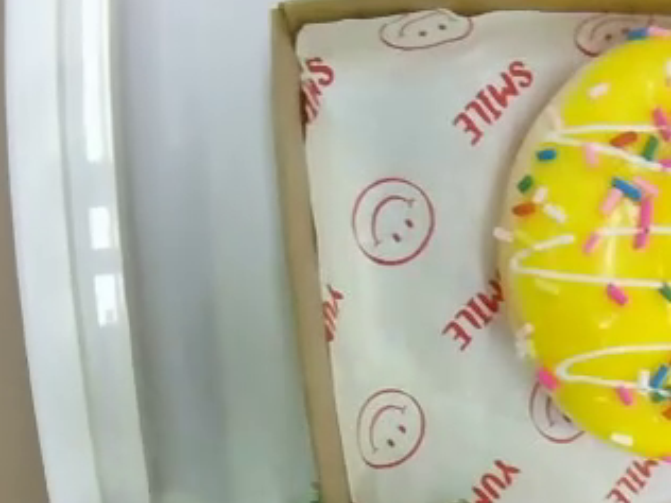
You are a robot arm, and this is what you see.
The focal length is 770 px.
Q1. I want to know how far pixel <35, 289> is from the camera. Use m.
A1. ~0.13 m.

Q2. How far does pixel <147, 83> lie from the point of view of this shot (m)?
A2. ~0.14 m.

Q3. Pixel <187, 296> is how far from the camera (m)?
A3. ~0.15 m.

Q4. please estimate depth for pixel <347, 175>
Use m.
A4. ~0.16 m.

